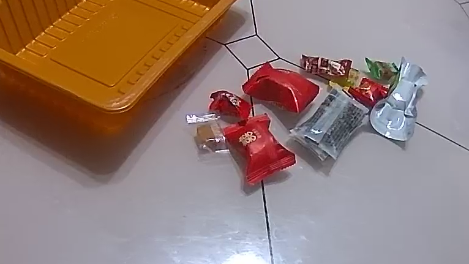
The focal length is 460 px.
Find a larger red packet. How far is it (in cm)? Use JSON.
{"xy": [280, 88], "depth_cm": 43.1}
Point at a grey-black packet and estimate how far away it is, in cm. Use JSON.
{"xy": [330, 122], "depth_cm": 42.4}
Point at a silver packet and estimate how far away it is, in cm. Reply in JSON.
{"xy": [398, 100], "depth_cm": 46.6}
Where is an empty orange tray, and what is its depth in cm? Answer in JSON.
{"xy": [101, 14], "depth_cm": 48.0}
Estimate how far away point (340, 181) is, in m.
0.418
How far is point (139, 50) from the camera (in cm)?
45.8
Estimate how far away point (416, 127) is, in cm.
48.3
